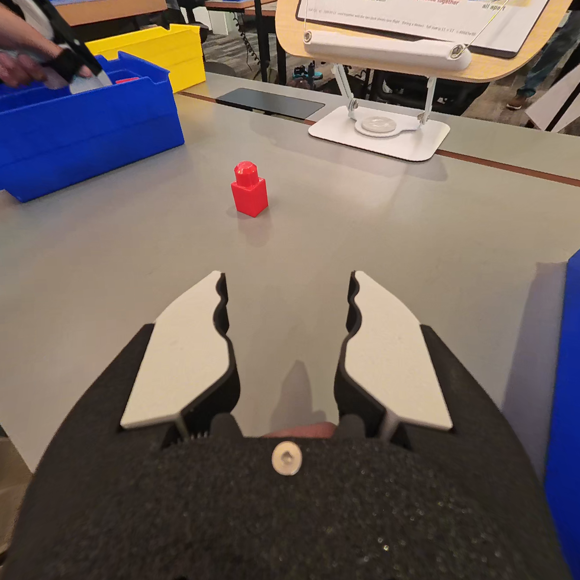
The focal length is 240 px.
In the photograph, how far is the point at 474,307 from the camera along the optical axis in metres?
0.228

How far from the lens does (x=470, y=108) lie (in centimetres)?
230.0

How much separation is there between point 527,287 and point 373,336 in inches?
10.17

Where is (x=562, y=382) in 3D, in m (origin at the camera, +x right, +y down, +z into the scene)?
(0.200, 0.068, 0.179)

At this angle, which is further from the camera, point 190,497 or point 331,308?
point 331,308

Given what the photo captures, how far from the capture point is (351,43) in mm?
308

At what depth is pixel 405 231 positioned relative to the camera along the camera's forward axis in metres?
0.294

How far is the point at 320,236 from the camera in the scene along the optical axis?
0.294 meters

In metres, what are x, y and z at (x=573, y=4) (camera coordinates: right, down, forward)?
(1.539, -1.554, 1.322)

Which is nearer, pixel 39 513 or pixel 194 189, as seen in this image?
pixel 39 513

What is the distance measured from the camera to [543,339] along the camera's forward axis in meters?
0.208

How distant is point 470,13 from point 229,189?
33.7 centimetres

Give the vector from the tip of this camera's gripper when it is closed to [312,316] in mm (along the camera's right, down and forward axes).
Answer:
(22, 34, 86)

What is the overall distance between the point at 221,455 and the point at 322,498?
0.021 m

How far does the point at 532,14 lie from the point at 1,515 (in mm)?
658

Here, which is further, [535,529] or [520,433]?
[520,433]

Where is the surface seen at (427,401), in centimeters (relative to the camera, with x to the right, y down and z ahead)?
(3.6, 2.9, 6.4)

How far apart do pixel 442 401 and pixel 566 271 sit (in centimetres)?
30.4

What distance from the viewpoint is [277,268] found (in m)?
0.266

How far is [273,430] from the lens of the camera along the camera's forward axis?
0.575 ft

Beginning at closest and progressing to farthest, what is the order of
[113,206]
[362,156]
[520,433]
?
1. [520,433]
2. [113,206]
3. [362,156]

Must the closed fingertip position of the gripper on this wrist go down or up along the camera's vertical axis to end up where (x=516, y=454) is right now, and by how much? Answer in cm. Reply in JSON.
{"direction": "down", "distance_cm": 4.6}

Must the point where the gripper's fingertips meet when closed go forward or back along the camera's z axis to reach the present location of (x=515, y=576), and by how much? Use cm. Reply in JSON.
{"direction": "back", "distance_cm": 10.7}

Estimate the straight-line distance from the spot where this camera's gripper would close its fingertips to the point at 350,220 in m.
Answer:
0.199

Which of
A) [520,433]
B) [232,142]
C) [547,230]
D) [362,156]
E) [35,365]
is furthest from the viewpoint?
[232,142]

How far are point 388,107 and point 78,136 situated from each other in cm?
56.5

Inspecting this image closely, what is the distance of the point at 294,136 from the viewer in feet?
1.503
